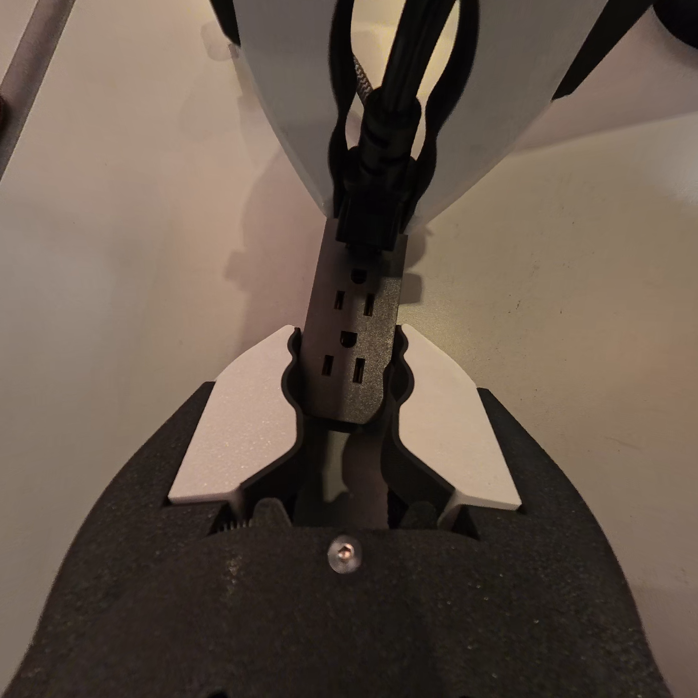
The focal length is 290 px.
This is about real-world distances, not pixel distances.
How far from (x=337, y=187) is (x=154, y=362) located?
11.8cm

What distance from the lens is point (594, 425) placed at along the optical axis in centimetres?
13.9

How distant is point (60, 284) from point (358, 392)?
0.537 ft

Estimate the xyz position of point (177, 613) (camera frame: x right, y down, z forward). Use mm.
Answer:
(-25, 38, 43)

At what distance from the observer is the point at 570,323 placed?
15.0 cm

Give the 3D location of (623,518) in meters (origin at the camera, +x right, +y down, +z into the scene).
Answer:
(0.122, 0.076, 0.130)

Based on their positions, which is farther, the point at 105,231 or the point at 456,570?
the point at 105,231

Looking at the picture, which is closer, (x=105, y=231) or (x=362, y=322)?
(x=362, y=322)

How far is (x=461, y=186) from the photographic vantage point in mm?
91

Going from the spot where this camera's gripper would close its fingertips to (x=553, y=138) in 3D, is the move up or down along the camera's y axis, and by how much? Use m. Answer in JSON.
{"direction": "up", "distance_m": 0.117}

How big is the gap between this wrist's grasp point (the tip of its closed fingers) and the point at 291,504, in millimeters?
82

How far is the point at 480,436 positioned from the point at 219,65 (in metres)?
0.254

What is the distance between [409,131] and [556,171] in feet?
0.479

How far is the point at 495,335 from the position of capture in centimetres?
14.8

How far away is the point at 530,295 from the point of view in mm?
153

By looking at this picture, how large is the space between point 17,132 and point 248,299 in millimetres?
175

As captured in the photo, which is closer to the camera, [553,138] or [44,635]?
[44,635]

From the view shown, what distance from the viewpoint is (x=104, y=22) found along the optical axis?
18.9cm

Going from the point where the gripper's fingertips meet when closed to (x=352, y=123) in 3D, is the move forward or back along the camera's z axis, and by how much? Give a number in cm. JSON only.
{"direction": "forward", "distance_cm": 3.3}

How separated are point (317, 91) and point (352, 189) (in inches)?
1.07

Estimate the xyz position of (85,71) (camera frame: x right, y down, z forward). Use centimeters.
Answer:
(-16.2, -17.1, 18.0)

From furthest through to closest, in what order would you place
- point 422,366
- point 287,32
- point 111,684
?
1. point 422,366
2. point 287,32
3. point 111,684

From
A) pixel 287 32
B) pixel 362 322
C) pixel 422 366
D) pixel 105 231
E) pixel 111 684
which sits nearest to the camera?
pixel 111 684

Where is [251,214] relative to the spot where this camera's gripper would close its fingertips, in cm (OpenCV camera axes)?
(-5.3, -6.6, 1.7)

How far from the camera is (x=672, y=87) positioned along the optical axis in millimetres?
183

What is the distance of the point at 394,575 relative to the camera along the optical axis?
4.7 cm

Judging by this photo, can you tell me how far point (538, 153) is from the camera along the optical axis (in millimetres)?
172
